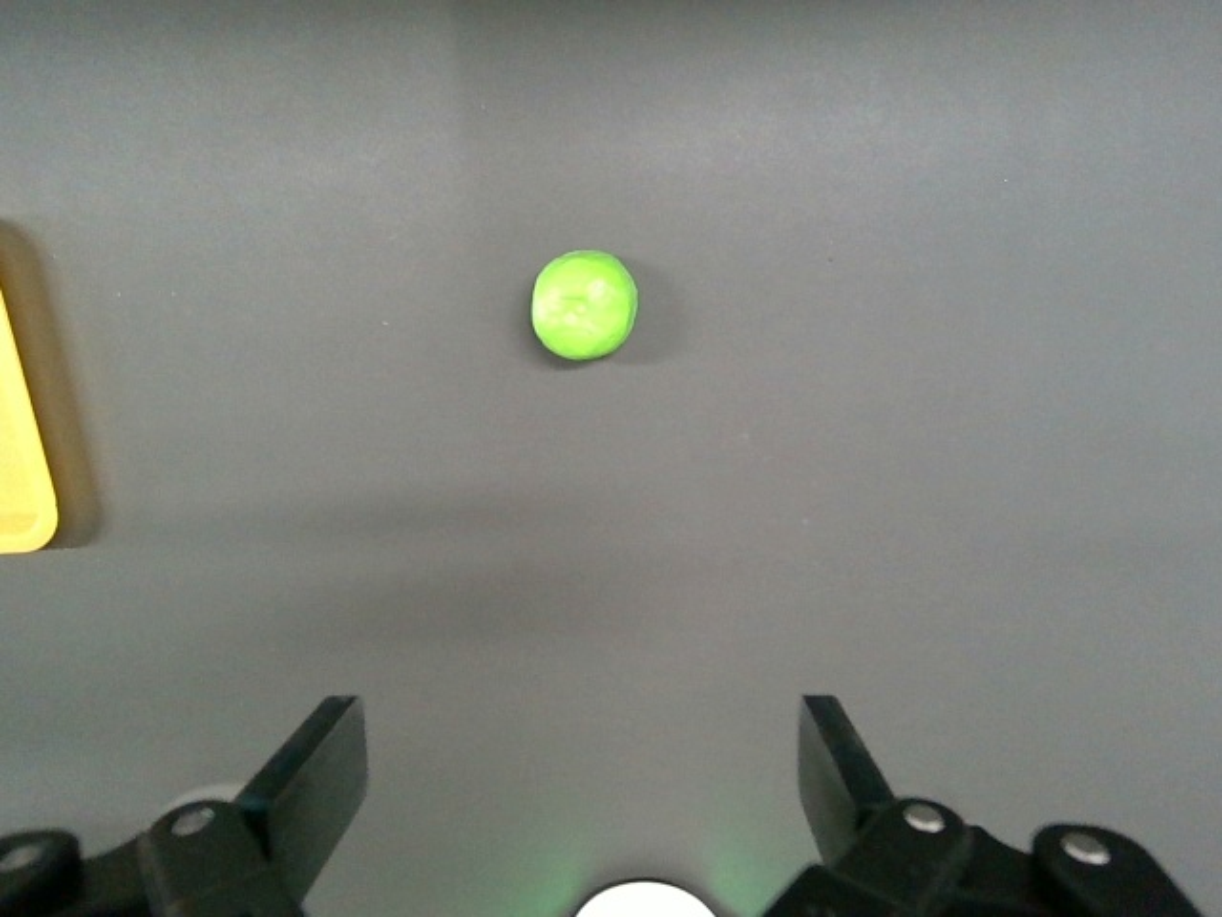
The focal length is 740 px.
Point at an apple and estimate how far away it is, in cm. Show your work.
Pixel: (585, 308)
Edge pixels: (585, 251), (585, 360)
Size in the image = 360 - 251 = 109 px
True size: about 7.1 cm
Distance from the camera = focal length * true size / size in the image = 740 * 7.1 / 109 = 48.2 cm
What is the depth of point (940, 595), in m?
0.603
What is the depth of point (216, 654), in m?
0.633
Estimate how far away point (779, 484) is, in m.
0.583
